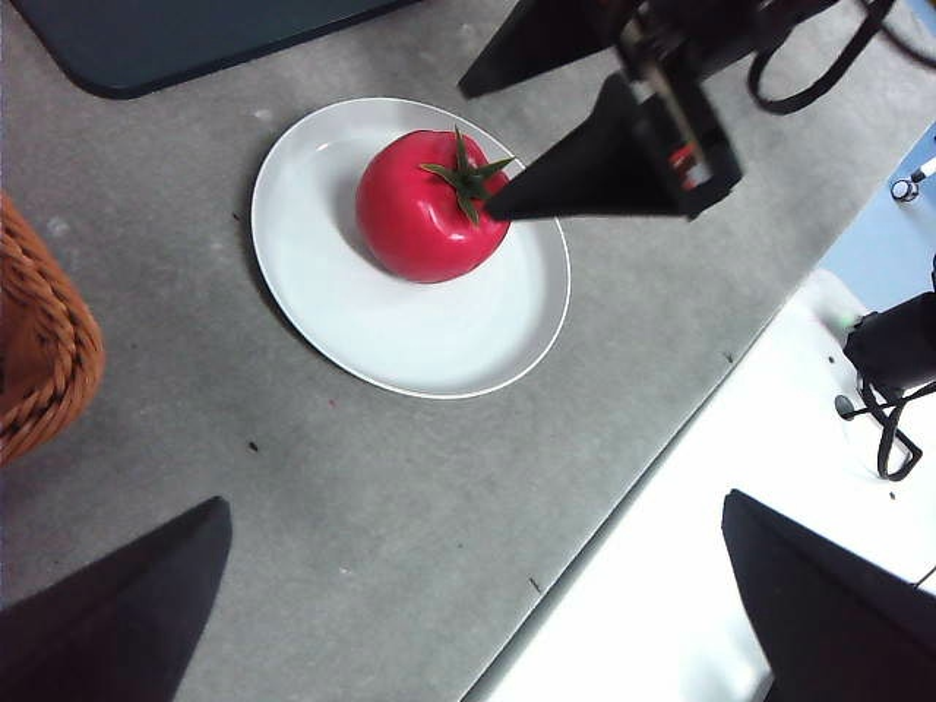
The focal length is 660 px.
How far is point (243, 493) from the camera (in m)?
0.305
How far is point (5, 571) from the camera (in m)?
0.259
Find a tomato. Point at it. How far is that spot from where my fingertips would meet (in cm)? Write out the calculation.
Where the fingertips would meet: at (484, 511), depth ≈ 12.3 cm
Tomato: at (424, 205), depth ≈ 32.2 cm
Ahead = object depth − fingertip depth = 32.2 − 12.3 = 19.9 cm
Right of the fingertips ≈ -2.7 cm
Down from the fingertips ≈ -10.1 cm
Total distance = √(ahead² + right² + down²) = √(19.9² + (-2.7)² + (-10.1)²) = 22.5 cm
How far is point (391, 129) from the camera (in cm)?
40.2
